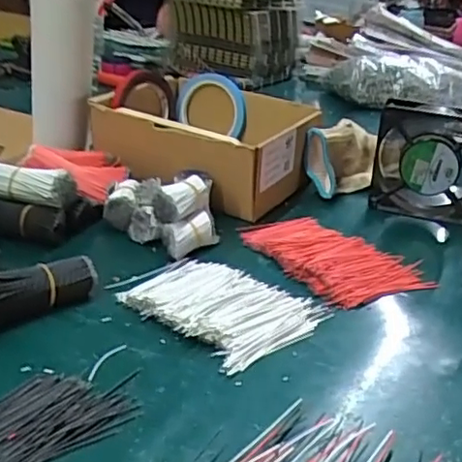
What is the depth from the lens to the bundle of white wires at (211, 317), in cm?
47.4
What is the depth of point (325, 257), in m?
0.553
